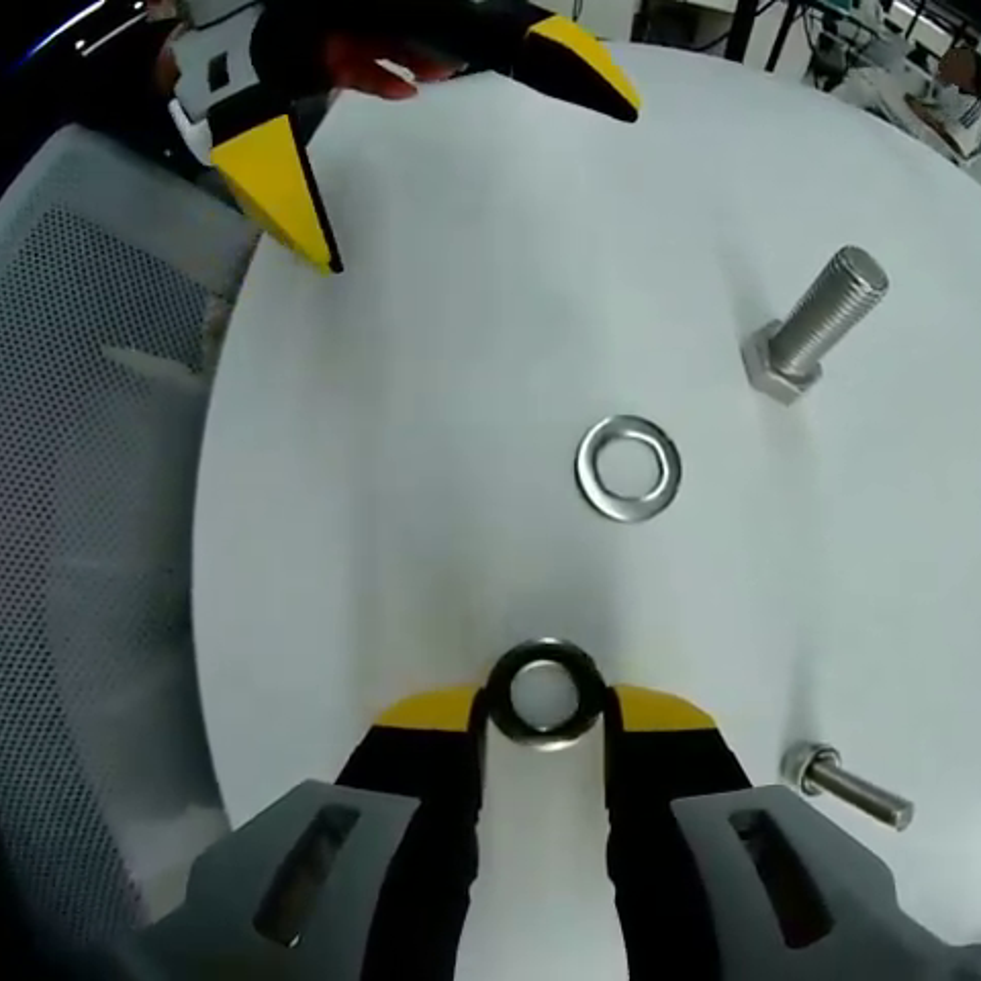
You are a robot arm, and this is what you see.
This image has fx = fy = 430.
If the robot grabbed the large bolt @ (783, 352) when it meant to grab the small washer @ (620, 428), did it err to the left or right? right
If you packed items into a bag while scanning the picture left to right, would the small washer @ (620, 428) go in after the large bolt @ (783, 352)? no
